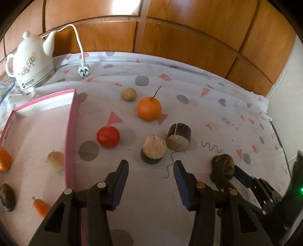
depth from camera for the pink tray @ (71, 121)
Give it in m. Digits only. 0.132
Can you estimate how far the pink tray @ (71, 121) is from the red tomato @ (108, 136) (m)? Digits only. 0.060
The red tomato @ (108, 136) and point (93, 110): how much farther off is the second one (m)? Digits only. 0.041
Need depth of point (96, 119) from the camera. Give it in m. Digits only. 0.170
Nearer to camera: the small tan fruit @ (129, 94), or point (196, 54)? small tan fruit @ (129, 94)
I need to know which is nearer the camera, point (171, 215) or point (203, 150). point (171, 215)
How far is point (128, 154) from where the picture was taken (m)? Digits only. 0.150
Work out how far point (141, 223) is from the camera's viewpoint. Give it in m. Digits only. 0.100
